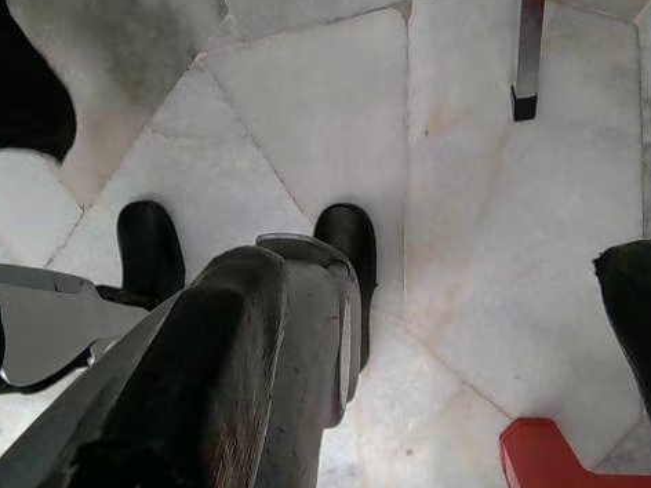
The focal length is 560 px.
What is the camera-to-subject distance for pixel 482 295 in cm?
61.1

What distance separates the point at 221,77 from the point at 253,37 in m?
0.057

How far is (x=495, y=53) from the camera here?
56.9cm

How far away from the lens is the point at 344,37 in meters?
0.594

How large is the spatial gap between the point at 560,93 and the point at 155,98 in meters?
0.452

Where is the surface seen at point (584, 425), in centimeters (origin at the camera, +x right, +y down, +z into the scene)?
(28.6, 20.1, 60.8)

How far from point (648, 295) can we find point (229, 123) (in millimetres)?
590

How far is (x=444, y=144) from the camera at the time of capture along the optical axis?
1.948ft

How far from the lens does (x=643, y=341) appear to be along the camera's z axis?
0.085 m

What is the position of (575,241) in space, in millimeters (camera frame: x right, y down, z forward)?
(271, -2, 584)

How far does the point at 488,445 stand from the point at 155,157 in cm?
50.5

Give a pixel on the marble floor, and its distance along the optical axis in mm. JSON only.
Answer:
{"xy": [337, 90], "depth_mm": 605}

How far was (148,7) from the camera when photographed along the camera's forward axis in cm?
62.9

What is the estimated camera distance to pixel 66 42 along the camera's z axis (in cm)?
65.6

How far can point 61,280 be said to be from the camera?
1.520 ft
